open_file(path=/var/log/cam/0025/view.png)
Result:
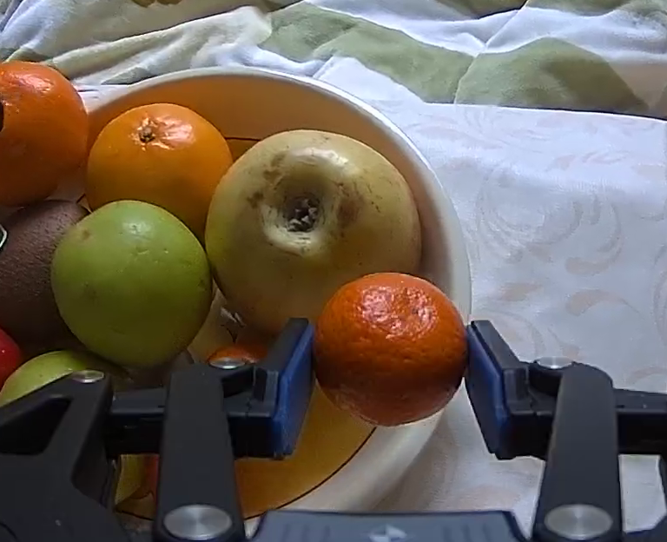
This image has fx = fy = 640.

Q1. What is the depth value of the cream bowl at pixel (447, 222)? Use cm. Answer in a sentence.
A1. I'd say 21.3 cm.

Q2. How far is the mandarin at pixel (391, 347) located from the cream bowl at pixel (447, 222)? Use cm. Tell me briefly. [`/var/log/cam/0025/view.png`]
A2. Around 9.5 cm, point to point.

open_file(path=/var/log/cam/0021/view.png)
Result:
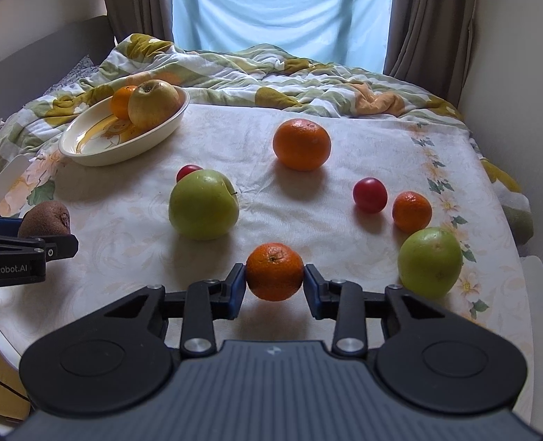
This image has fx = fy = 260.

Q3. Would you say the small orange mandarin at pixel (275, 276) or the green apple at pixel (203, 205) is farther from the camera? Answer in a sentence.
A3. My answer is the green apple.

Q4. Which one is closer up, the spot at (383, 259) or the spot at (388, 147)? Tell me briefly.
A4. The spot at (383, 259), I think.

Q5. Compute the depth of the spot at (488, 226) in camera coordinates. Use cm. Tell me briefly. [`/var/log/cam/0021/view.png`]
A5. 20.0 cm or so.

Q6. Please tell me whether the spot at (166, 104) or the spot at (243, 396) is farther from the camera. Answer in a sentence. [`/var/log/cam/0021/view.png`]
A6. The spot at (166, 104) is further.

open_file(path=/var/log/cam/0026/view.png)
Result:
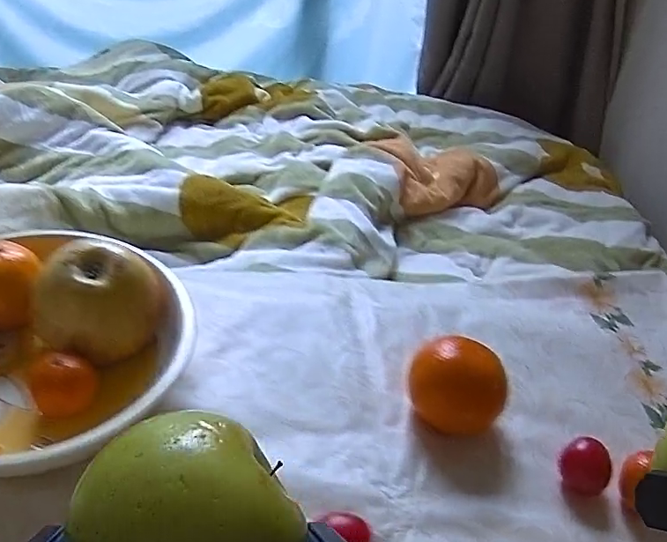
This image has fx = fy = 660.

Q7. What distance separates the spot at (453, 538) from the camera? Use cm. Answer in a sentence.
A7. Its depth is about 29.4 cm.

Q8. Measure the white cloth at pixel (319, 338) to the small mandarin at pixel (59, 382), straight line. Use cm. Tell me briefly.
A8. About 16.2 cm, straight-line.

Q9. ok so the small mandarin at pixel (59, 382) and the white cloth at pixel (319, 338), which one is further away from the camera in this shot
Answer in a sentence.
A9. The farther one is the white cloth.

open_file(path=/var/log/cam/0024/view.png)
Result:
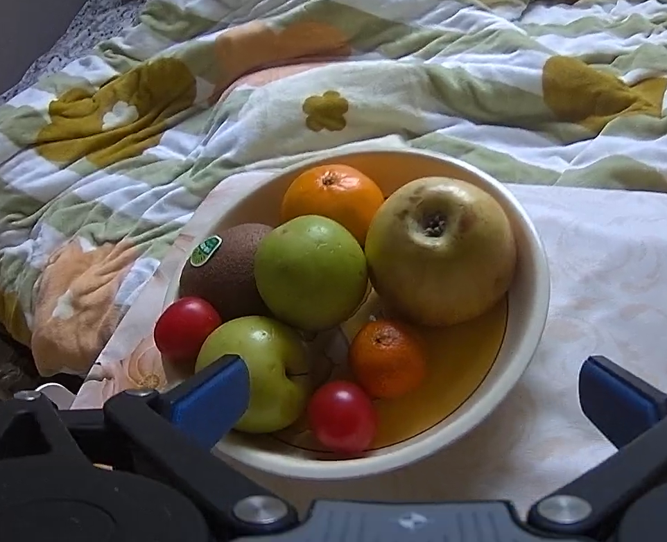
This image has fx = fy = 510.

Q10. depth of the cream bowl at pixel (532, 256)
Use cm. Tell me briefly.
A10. 22.7 cm or so.

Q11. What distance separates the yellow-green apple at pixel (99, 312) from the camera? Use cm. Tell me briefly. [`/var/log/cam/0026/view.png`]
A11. Close to 31.7 cm.

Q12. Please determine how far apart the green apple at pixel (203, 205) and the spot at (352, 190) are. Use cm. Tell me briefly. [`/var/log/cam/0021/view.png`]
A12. Looks like 14.2 cm.

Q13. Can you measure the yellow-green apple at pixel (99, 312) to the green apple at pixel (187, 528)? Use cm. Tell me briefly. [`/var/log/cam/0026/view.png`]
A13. roughly 22.9 cm

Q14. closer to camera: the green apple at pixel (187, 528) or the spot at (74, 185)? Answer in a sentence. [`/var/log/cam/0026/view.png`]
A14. The green apple at pixel (187, 528) is the nearer one.

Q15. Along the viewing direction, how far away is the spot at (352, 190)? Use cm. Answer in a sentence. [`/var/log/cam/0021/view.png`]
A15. That's 23.9 cm.

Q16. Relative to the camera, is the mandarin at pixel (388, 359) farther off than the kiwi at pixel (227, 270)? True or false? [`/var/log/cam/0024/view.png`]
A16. false

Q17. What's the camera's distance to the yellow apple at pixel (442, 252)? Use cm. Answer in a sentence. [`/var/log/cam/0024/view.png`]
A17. I'd say 21.2 cm.

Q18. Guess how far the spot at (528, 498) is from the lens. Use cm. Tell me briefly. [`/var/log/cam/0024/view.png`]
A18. Somewhere near 19.1 cm.

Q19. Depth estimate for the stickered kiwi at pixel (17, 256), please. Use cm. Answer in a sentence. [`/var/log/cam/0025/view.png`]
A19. The camera is 20.8 cm from the stickered kiwi at pixel (17, 256).

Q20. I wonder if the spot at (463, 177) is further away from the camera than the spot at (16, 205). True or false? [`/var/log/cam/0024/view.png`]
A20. false

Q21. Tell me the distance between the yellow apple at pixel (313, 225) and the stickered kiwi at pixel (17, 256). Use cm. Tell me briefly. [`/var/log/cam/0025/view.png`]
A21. Best guess: 10.7 cm.

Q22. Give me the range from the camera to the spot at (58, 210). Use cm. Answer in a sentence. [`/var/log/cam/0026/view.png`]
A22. I'd estimate 76.2 cm.

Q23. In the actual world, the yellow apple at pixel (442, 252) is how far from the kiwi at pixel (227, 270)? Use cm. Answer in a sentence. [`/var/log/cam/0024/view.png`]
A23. I get 10.7 cm.

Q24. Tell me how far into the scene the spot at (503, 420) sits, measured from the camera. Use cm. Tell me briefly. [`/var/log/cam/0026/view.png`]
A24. Estimated at 36.7 cm.

